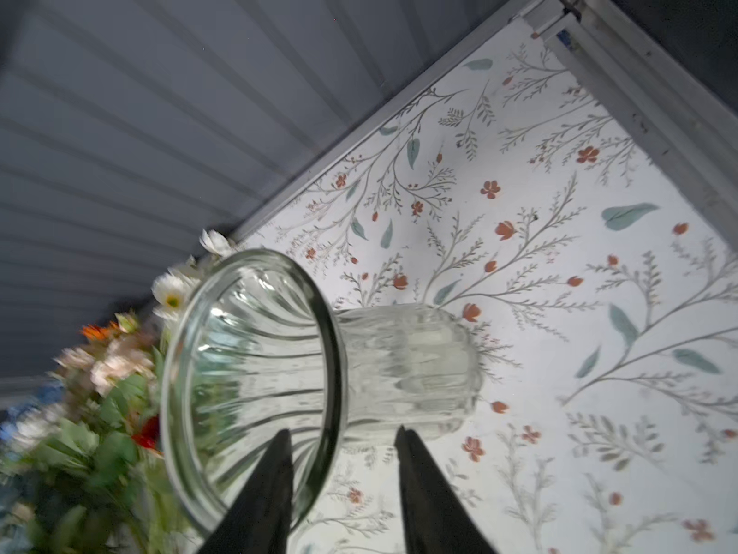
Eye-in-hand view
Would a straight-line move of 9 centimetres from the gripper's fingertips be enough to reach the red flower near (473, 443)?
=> no
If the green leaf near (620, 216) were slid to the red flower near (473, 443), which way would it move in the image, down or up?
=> down
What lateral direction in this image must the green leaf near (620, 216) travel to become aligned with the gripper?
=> left
